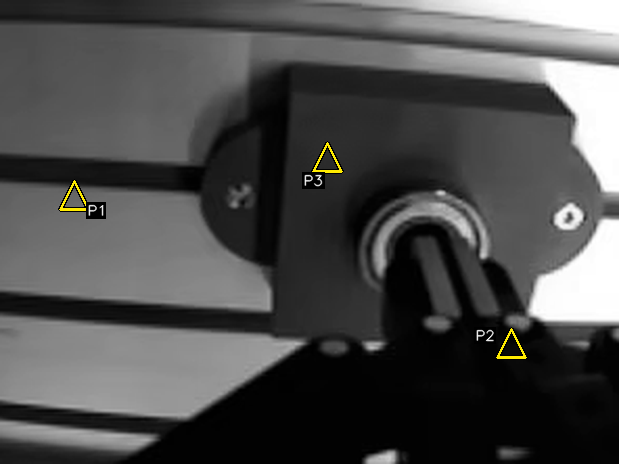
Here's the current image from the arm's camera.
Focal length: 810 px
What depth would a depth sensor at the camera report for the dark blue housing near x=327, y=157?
0.203 m

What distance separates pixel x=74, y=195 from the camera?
0.234 m

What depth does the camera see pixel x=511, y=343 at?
0.130 m

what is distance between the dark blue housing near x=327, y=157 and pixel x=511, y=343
0.087 m

